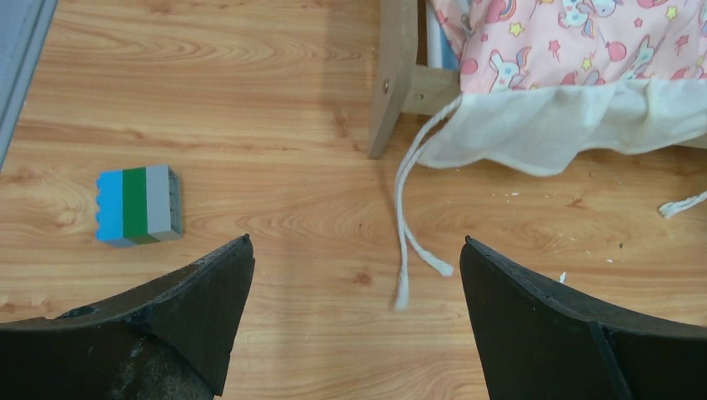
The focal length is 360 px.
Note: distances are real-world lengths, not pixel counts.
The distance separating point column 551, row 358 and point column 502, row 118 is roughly 0.245 m.
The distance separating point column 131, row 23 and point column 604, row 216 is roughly 0.586 m.
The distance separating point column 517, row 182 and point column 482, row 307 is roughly 0.322 m.
